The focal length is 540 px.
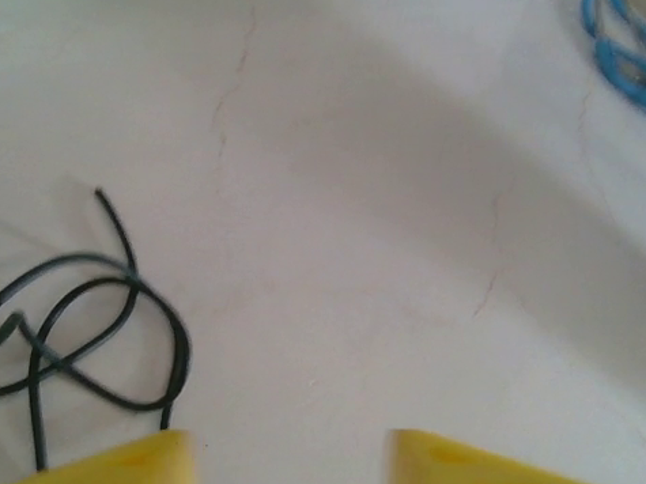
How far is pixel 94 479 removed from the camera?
0.228 ft

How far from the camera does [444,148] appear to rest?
0.33 m

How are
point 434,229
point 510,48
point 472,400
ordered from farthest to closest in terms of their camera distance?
point 510,48
point 434,229
point 472,400

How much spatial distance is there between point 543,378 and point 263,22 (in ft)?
0.81

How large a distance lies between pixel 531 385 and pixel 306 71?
0.20 meters

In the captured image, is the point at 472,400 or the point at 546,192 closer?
the point at 472,400

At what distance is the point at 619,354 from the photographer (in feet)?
0.98

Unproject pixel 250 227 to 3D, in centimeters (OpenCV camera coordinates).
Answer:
(-3.2, -0.6, 23.4)

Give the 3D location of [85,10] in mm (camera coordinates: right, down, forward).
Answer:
(-118, -115, 257)

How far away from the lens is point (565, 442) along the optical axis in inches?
9.88

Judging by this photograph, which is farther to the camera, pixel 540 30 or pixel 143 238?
pixel 540 30

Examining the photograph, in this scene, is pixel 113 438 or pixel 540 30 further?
pixel 540 30

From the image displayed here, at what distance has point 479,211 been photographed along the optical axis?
0.31 meters

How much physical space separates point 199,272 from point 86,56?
0.12m

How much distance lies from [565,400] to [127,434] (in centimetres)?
20.5

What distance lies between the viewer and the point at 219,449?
0.592 feet

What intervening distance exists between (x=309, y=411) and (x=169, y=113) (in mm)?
148

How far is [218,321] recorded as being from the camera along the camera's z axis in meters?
0.20

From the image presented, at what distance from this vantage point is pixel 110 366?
178mm

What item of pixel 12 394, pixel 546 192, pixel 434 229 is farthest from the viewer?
pixel 546 192

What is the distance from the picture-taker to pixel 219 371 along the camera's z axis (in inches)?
7.66

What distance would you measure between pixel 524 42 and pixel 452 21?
72 mm

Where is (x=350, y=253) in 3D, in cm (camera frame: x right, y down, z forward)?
(1.2, 0.6, 25.2)
